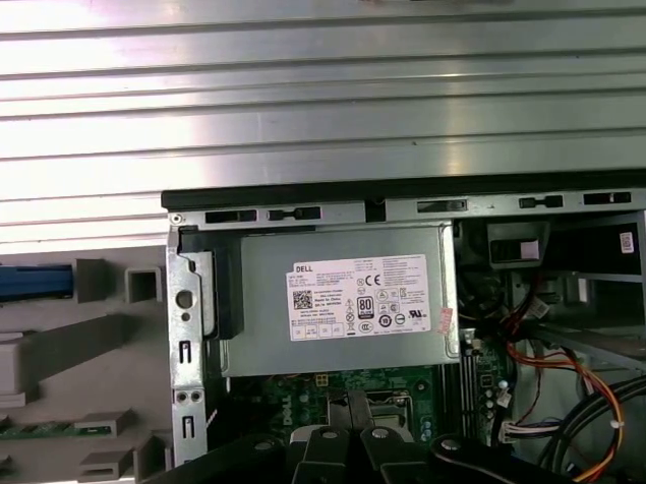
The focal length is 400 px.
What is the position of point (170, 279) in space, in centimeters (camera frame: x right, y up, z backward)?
(-7.8, -1.9, -20.4)

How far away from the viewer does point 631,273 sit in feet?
0.772

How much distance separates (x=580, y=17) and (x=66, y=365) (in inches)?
21.52

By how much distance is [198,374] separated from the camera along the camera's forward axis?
0.202m

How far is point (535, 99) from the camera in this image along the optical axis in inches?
15.42

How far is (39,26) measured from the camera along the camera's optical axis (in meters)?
0.384

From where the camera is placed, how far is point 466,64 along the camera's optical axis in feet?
1.287

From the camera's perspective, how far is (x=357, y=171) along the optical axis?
15.15 inches

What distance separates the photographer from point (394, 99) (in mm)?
389

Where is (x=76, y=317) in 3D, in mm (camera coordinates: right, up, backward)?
(-227, -70, -366)

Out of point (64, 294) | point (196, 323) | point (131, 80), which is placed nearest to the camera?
point (196, 323)

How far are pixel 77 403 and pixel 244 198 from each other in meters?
0.292

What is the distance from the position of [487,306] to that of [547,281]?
63mm

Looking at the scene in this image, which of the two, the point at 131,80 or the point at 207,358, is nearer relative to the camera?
the point at 207,358

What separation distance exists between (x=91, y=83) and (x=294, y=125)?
0.199m

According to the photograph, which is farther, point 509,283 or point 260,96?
point 260,96

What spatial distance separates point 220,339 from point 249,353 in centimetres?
1.9

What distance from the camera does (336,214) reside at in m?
0.212

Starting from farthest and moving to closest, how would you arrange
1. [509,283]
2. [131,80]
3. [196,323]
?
[131,80] > [509,283] > [196,323]

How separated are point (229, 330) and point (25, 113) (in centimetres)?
33.6

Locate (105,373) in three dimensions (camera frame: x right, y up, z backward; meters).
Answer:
(-0.200, -0.121, -0.364)

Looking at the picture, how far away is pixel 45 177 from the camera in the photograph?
0.378 metres

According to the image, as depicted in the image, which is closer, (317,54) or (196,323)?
(196,323)
